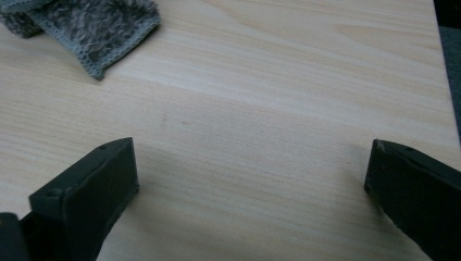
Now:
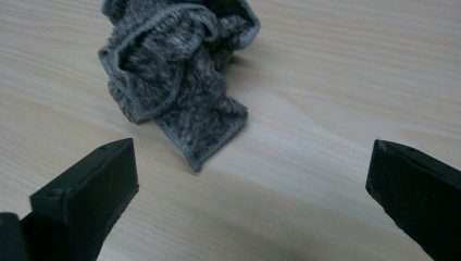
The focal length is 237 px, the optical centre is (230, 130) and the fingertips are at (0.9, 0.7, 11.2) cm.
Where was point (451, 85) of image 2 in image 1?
out of view
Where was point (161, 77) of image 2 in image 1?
out of view
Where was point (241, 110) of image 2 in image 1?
[149, 5]
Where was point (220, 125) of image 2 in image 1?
[124, 25]
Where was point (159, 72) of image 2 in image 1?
out of view
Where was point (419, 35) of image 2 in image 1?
out of view
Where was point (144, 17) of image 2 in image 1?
out of view
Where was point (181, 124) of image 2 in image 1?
[73, 25]
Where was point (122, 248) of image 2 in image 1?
out of view
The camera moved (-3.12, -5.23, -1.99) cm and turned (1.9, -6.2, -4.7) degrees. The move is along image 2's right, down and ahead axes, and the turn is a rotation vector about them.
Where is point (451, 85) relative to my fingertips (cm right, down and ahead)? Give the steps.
In image 1: out of view, so can't triangulate
Depth by eye ≈ 16.9 cm
Right of the camera = (x - centre x) · depth / focal length = (451 - 230) · 16.9 / 237 = 15.8 cm
Down from the camera = (y - centre y) · depth / focal length = (85 - 130) · 16.9 / 237 = -3.2 cm
Offset = (right, down, depth) - fingertips = (15.8, -3.2, 16.9) - (0.9, 0.7, 11.2) = (14.9, -3.9, 5.7) cm
Between the fingers? no
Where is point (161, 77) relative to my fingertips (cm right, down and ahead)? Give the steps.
In image 1: out of view, so can't triangulate
Depth by eye ≈ 13.8 cm
Right of the camera = (x - centre x) · depth / focal length = (161 - 230) · 13.8 / 237 = -4.0 cm
Down from the camera = (y - centre y) · depth / focal length = (77 - 130) · 13.8 / 237 = -3.1 cm
Offset = (right, down, depth) - fingertips = (-4.0, -3.1, 13.8) - (0.9, 0.7, 11.2) = (-4.9, -3.8, 2.6) cm
Between the fingers? no
